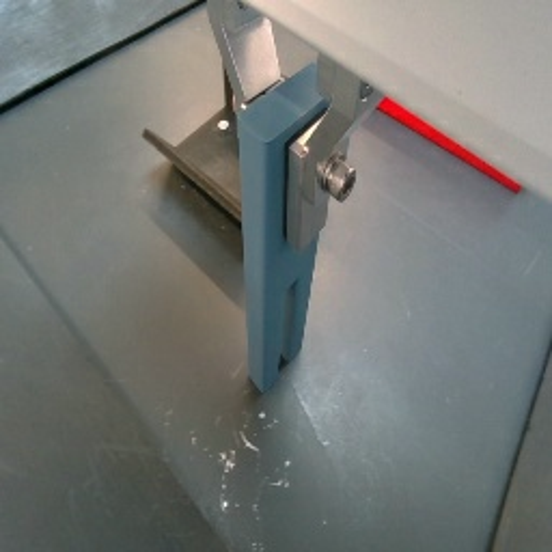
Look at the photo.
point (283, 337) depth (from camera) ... 22.5 cm
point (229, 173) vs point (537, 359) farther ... point (229, 173)
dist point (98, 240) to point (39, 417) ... 13.3 cm
